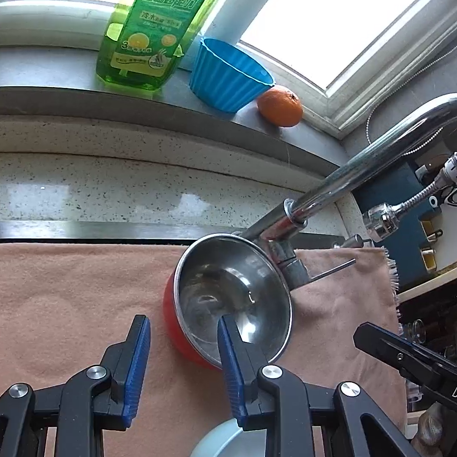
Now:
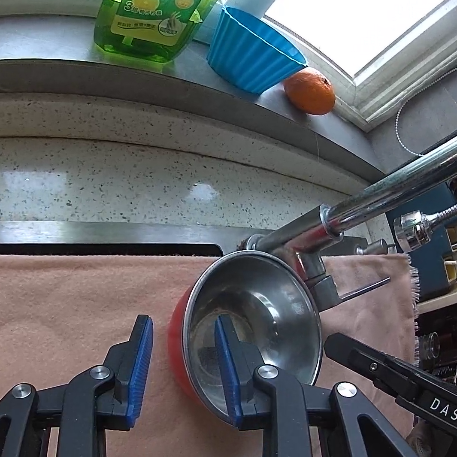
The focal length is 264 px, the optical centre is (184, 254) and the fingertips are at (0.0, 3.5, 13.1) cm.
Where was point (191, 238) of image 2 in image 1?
[180, 235]
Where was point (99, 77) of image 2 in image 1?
[101, 103]
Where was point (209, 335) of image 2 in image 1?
[196, 305]
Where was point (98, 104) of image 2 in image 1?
[101, 126]
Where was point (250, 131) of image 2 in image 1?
[228, 144]
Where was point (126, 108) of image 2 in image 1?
[124, 129]
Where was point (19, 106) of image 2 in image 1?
[36, 126]
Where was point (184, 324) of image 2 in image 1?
[175, 296]
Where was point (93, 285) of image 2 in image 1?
[102, 266]
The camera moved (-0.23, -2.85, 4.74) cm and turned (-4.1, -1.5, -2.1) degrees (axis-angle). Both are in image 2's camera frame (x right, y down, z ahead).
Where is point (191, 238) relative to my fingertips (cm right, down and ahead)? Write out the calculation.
Same point in image 1: (180, 235)
Lens distortion: small
Without the rotation = (180, 235) rotated by (4.1, 1.5, 2.1) degrees = (188, 216)
Shift in y = 216 - 238 = -22 px
Pixels from centre = 216 - 254 = -38 px
Depth = (focal length * move down - pixels from centre * move ahead) / shift = (264 * (-2.85) - (-38) * 4.74) / (-22) = (-752.4 - (-180.12)) / (-22) = -572.28 / (-22) = 26.0 cm
Right of the camera = (x - centre x) * depth / focal length = (191 - 184) * 26.0 / 264 = 0.7 cm
Down from the camera = (y - centre y) * depth / focal length = (238 - 254) * 26.0 / 264 = -1.6 cm
Offset = (right, down, depth) - fingertips = (0.7, -1.6, 26.0) - (0.0, 3.5, 13.1) = (0.7, -5.1, 12.9) cm
Between the fingers? no
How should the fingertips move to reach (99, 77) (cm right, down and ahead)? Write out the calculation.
Same point in image 1: (101, 103)
Lens distortion: too large to triangulate
Depth by eye ~ 18.4 cm
Right of the camera ~ -7.4 cm
Down from the camera ~ -15.5 cm
Offset = (right, down, depth) - fingertips = (-7.4, -15.5, 18.4) - (0.0, 3.5, 13.1) = (-7.4, -19.0, 5.3) cm
Between the fingers? no
